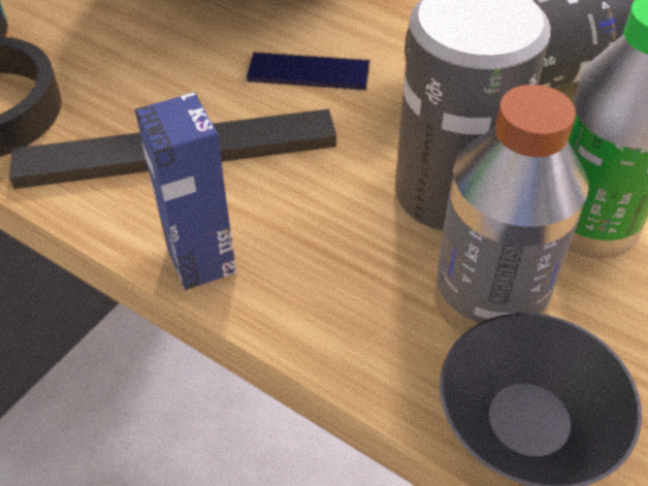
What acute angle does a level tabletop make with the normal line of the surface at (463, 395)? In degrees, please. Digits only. 46
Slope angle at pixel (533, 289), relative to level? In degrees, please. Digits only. 90
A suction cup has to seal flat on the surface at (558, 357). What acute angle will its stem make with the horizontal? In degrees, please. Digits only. 46
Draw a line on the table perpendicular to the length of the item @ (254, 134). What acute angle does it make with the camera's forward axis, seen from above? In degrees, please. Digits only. 10
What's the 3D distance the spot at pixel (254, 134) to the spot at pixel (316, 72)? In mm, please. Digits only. 76
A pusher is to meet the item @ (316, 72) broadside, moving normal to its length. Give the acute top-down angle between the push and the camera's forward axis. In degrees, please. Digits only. 7
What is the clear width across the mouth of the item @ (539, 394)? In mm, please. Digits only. 85
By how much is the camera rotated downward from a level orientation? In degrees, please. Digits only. 50
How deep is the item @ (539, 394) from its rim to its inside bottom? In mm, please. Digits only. 23
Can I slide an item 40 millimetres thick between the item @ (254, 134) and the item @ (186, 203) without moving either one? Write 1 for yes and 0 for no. 1
